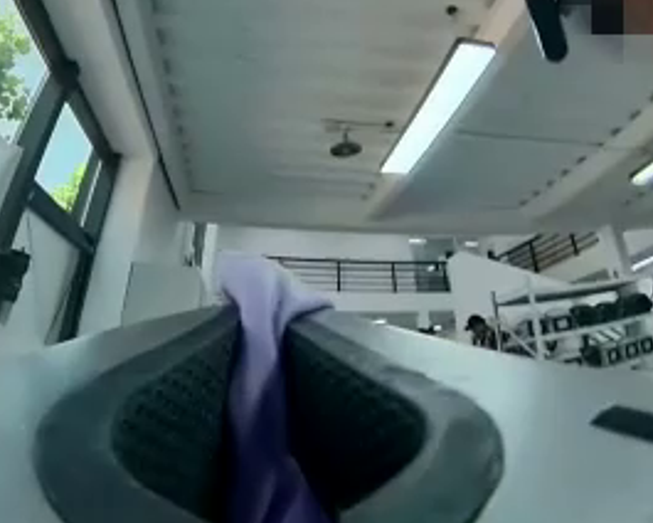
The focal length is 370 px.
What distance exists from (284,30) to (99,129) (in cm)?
134.3

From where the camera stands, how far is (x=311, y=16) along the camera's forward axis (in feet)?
5.199

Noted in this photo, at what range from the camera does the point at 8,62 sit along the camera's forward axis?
1006mm

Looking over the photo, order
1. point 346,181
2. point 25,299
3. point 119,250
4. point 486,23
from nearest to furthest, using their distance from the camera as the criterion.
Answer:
point 25,299 → point 486,23 → point 119,250 → point 346,181

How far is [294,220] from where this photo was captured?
3.699 metres

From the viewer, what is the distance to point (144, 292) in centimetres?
214.0

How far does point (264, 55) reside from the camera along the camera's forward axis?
72.01 inches

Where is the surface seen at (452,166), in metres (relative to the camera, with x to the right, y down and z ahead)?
(1.109, -0.770, 3.180)

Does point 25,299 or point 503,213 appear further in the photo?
point 503,213

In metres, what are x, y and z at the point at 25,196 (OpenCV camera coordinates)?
(-1.244, -0.189, 1.247)

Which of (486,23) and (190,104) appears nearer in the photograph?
(486,23)

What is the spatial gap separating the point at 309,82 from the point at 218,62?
57.9cm

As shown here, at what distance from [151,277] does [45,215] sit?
78.8 centimetres

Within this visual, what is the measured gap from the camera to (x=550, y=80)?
7.007 feet

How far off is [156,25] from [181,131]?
1.044 m

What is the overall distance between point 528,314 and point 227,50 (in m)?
3.524

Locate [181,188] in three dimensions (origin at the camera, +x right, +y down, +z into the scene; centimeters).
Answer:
(-132.5, -62.0, 321.6)

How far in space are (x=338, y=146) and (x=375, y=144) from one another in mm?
770

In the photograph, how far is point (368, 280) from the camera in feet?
21.613

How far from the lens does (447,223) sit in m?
4.059

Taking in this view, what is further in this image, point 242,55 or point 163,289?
point 163,289

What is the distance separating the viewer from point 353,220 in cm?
381.2

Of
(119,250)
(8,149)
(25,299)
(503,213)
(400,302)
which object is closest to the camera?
(8,149)
